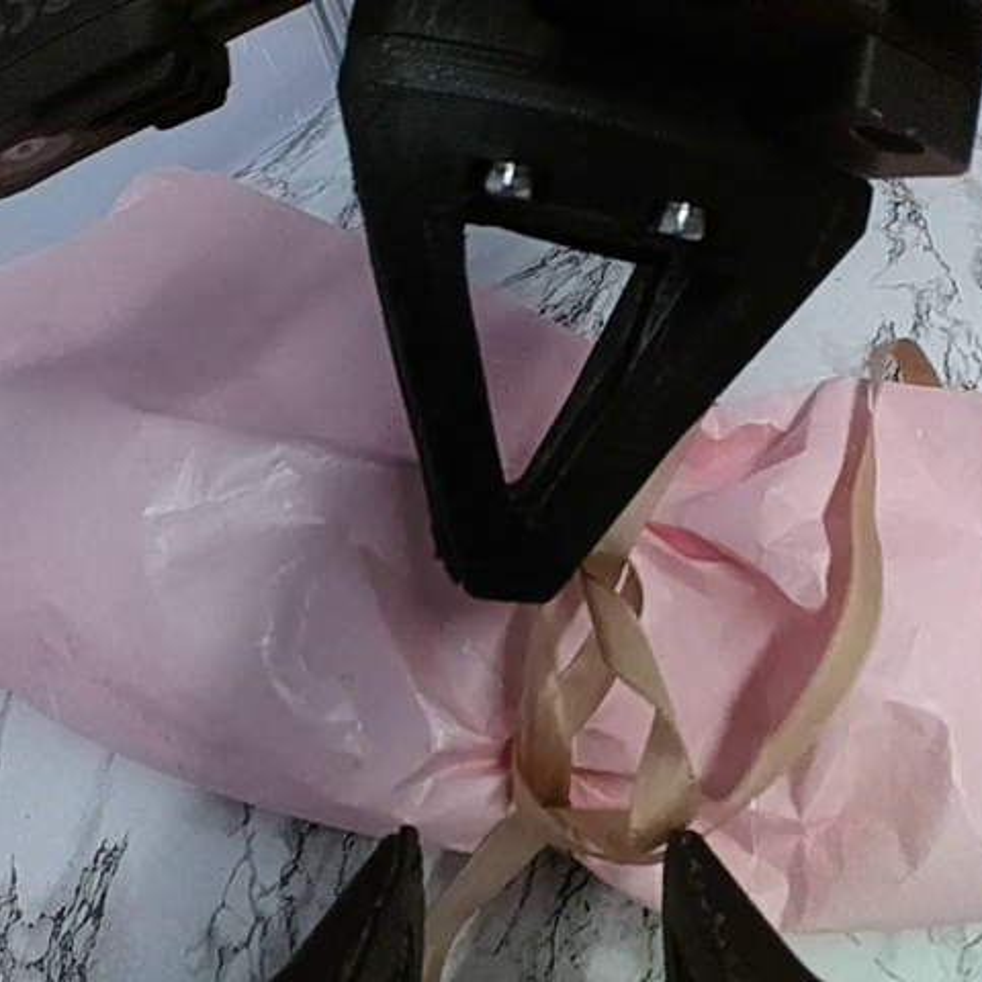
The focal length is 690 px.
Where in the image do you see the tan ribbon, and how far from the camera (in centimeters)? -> column 543, row 766, 11.8cm
